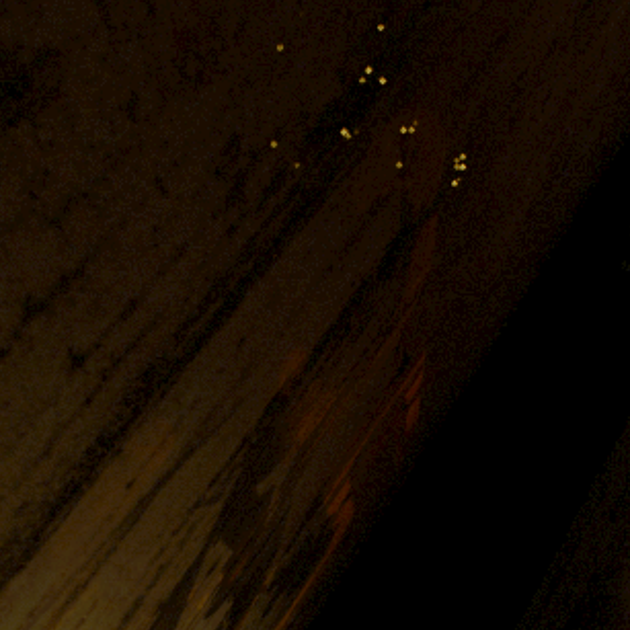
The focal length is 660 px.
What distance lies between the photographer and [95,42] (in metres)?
0.36

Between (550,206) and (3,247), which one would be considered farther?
(550,206)

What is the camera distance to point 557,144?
1.56 m

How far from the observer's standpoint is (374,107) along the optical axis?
0.68m

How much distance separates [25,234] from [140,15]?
14cm

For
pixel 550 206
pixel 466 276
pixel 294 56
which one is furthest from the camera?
pixel 550 206

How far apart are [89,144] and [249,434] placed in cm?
48

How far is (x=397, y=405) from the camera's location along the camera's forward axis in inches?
56.6

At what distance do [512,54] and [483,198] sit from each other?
0.96 feet

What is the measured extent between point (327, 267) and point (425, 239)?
0.32 m

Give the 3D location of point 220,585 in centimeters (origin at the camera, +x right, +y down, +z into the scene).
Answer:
(-15, 42, 97)

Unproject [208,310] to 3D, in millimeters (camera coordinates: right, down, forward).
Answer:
(-95, -1, 580)

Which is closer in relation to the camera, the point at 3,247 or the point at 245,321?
the point at 3,247

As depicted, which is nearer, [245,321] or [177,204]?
[177,204]

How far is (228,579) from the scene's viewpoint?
994 millimetres

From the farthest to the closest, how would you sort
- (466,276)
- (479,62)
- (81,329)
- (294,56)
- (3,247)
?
(466,276)
(479,62)
(294,56)
(81,329)
(3,247)

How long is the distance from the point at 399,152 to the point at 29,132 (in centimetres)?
51

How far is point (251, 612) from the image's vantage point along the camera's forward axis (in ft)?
3.98

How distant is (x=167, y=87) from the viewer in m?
0.42

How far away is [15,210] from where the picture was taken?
361mm

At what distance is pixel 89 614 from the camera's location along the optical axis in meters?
0.65

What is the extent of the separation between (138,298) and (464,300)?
3.72ft

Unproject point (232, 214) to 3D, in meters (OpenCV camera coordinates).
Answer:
(-0.07, -0.08, 0.55)
